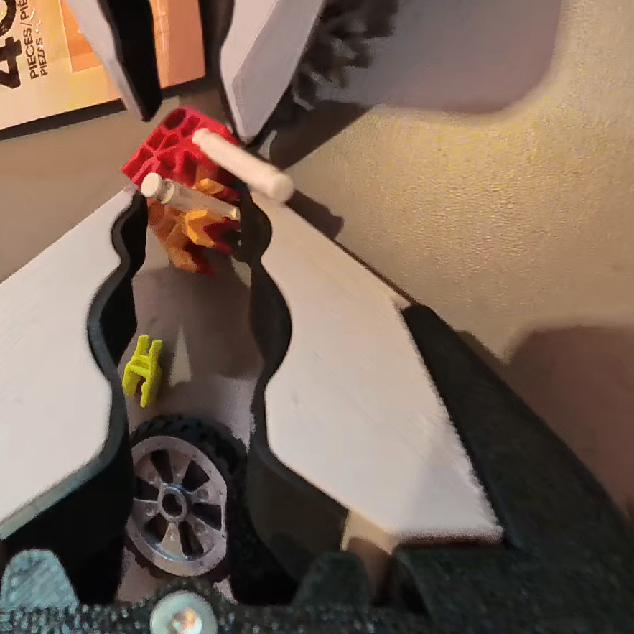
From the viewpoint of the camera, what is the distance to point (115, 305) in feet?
0.311

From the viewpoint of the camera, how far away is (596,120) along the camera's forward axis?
0.423 ft

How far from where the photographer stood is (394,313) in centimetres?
9.9

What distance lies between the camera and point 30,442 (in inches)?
2.70

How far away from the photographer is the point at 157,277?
16.5 cm

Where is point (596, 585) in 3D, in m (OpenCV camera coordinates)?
(0.026, 0.026, 0.068)

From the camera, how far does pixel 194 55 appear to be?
148 mm

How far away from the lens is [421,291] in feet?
0.470

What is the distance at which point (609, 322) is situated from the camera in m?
0.133

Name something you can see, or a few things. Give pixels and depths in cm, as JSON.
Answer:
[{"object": "worktop", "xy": [552, 163], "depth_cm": 13.2}, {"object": "orange connector", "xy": [190, 234], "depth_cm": 13.6}]

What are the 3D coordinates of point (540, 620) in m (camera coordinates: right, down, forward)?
(0.020, 0.028, 0.064)
